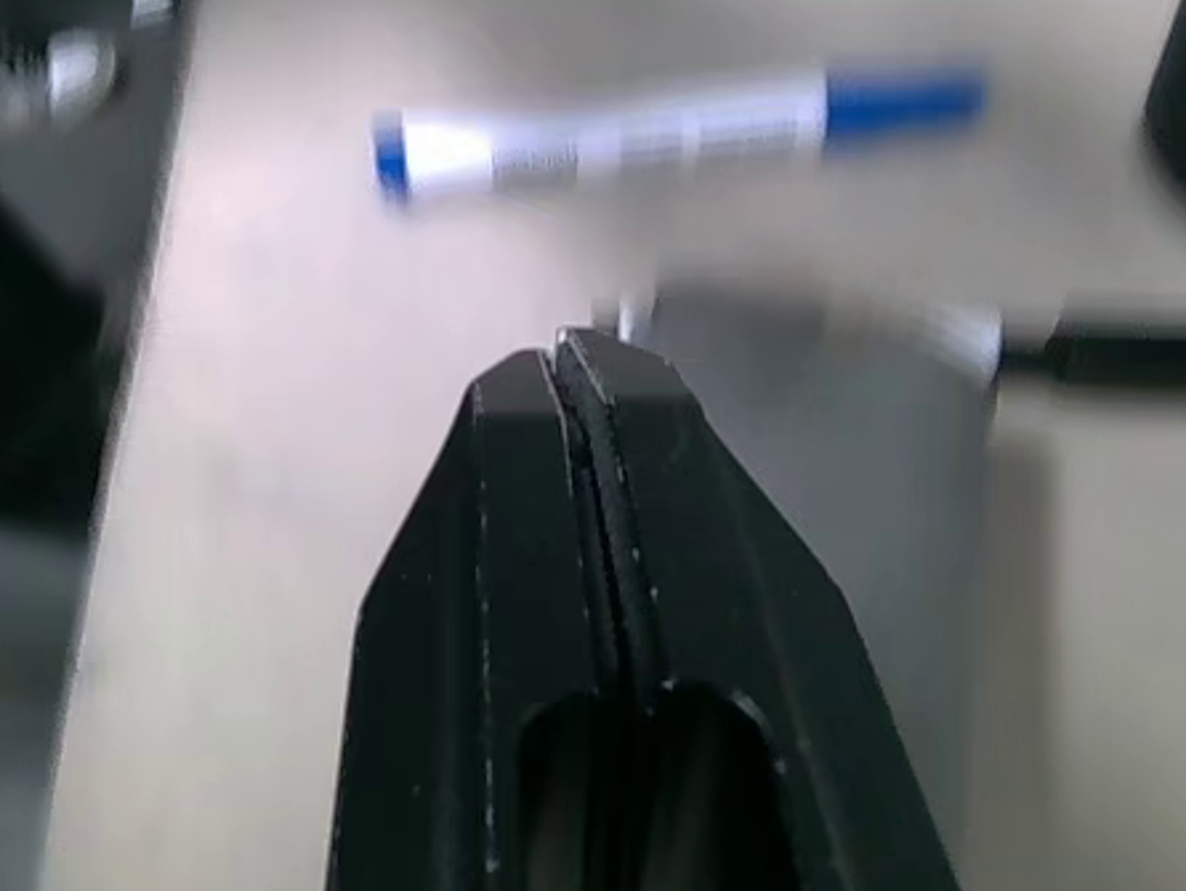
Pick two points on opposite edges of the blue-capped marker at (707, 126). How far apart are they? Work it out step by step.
Physical span ≈ 11.6 cm
Endpoints: (375, 162), (986, 97)
Apparent span = √((986 − 375)² + (162 − 97)²) = 614 px
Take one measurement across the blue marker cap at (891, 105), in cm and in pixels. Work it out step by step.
Physical span ≈ 2.8 cm
Endpoints: (827, 108), (981, 103)
Apparent span = √((981 − 827)² + (108 − 103)²) = 154 px
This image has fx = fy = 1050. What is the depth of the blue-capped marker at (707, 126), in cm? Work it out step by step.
Distance from the camera = focal length × physical span ÷ apparent span = 1050 × 11.6 ÷ 614 = 19.8 cm
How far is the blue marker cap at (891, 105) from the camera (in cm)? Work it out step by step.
Distance from the camera = focal length × physical span ÷ apparent span = 1050 × 2.8 ÷ 154 = 19.1 cm
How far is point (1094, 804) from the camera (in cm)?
12.8
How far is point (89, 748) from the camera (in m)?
0.154
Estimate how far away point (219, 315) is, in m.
0.199
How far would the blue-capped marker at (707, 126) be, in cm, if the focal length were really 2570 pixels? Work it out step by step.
Distance from the camera = focal length × physical span ÷ apparent span = 2570 × 11.6 ÷ 614 = 48.6 cm
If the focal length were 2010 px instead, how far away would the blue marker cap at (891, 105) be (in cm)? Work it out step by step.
Distance from the camera = focal length × physical span ÷ apparent span = 2010 × 2.8 ÷ 154 = 36.5 cm
